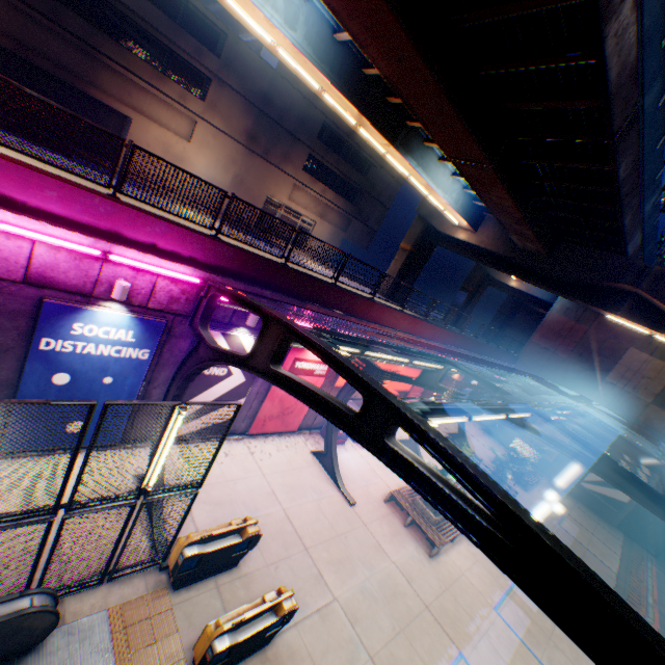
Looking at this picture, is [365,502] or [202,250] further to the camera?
[365,502]

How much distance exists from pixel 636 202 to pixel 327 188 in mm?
25301

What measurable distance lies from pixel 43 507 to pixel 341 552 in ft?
28.1

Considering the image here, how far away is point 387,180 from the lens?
3784 cm

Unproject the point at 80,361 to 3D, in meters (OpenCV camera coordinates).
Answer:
(-6.33, 0.72, 8.35)

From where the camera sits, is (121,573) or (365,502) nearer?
(121,573)

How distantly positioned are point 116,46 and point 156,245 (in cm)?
2159

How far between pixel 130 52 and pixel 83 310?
22529mm

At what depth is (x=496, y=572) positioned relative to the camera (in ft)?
44.9

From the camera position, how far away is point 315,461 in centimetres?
1444

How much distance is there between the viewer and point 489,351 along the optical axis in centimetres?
2555

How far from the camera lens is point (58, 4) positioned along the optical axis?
60.2 feet

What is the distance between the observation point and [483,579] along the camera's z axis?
13.0 m

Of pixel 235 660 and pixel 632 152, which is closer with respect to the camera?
pixel 235 660

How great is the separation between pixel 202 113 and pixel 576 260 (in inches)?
1082

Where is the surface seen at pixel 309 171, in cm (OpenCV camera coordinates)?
(-230, -1577, 3266)

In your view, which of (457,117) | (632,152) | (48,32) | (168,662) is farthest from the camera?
(48,32)

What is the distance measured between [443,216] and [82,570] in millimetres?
28127

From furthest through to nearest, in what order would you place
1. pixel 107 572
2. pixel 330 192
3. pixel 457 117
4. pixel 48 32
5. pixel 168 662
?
1. pixel 330 192
2. pixel 48 32
3. pixel 457 117
4. pixel 107 572
5. pixel 168 662

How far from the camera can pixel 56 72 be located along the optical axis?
1952cm

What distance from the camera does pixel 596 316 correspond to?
1072 inches

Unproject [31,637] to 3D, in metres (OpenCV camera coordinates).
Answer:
(-5.18, 5.25, 5.73)

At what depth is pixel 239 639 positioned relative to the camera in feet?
21.2
